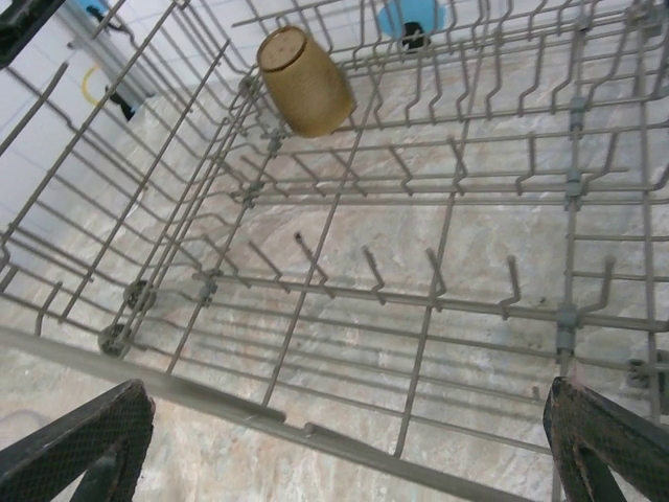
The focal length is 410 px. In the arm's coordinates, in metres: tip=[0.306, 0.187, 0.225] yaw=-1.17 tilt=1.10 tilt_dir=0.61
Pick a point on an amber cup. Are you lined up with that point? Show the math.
Amber cup: pixel (305, 67)
Spot straight below the gripper: (475, 485)
Error right in the image ≈ -0.067 m
Error up in the image ≈ 0.299 m
Image right, in the arm's axes = (cos(yaw), sin(yaw)) = (cos(-1.17), sin(-1.17)) = (0.390, -0.921)
Image up, in the arm's axes = (-sin(yaw), cos(yaw)) = (0.921, 0.390)
Move = error right × image right + error up × image up = -0.067 × (0.390, -0.921) + 0.299 × (0.921, 0.390) = (0.249, 0.178) m
Target = tip + move = (0.306, 0.187) + (0.249, 0.178) = (0.555, 0.365) m
Distance to move = √(0.249² + 0.178²) = 0.306 m
Lined up (within 0.02 m)? 0.306 ≥ 0.02, so no
